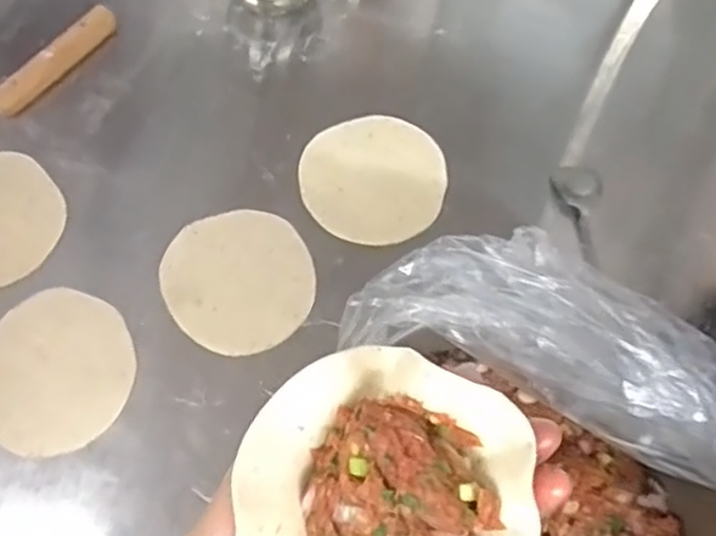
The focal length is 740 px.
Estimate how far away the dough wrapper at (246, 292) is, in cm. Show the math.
Edges: (159, 283), (316, 283)
Physical size: about 14.0 cm
Apparent size = 316 - 159 = 157 px
Distance from the camera = focal length * physical size / apparent size = 740 * 14.0 / 157 = 66.0 cm
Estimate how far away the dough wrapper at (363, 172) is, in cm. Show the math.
Edges: (297, 180), (447, 180)
Physical size: about 14.3 cm
Apparent size = 447 - 297 = 150 px
Distance from the camera = focal length * physical size / apparent size = 740 * 14.3 / 150 = 70.5 cm
